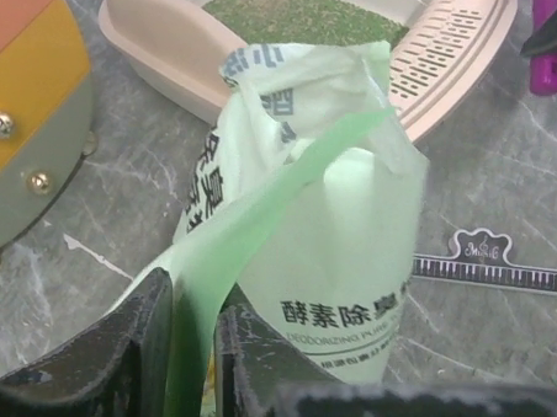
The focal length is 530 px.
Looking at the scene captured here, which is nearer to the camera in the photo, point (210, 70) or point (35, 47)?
point (35, 47)

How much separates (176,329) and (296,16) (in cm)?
56.5

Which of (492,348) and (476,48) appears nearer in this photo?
(492,348)

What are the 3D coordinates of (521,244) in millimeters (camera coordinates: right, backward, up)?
(203, -472, -30)

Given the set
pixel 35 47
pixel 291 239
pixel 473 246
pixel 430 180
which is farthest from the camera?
pixel 430 180

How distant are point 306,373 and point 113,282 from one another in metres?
0.41

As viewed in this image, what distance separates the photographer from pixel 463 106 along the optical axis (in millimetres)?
554

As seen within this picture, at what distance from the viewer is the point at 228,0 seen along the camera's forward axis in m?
0.65

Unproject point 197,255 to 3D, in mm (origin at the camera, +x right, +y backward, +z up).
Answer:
(-20, -132, -12)

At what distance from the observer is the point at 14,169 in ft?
1.39

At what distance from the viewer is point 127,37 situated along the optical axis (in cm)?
50.2

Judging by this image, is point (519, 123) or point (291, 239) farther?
point (519, 123)

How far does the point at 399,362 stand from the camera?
0.42 meters

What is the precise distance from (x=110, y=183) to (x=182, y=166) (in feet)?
0.25

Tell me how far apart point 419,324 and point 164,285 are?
346 mm

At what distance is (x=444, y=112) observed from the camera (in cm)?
44.0

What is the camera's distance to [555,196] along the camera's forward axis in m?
0.50

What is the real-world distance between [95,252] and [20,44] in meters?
0.19

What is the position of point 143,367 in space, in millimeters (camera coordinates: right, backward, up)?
(-23, -88, -27)

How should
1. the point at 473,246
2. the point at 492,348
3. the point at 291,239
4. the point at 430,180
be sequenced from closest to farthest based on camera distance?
1. the point at 291,239
2. the point at 492,348
3. the point at 473,246
4. the point at 430,180

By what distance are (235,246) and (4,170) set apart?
361 millimetres

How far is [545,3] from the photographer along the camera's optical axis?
50.2 centimetres

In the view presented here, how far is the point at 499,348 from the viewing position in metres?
0.42
